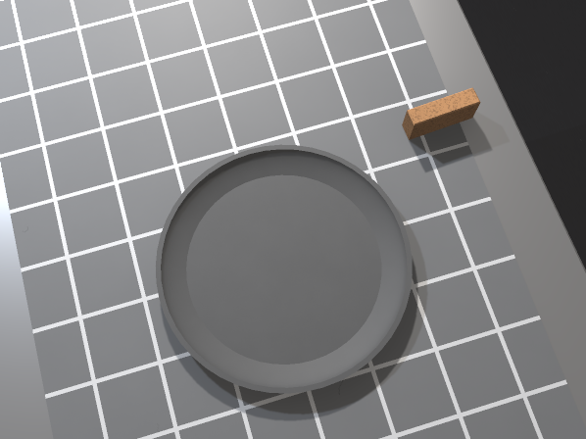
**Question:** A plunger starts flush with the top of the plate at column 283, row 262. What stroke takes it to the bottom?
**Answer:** 1.0 cm

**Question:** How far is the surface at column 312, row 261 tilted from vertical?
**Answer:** 90 deg

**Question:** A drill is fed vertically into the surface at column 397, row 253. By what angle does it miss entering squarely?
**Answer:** 31 deg

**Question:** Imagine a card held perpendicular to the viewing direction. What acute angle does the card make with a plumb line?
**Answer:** 72 deg

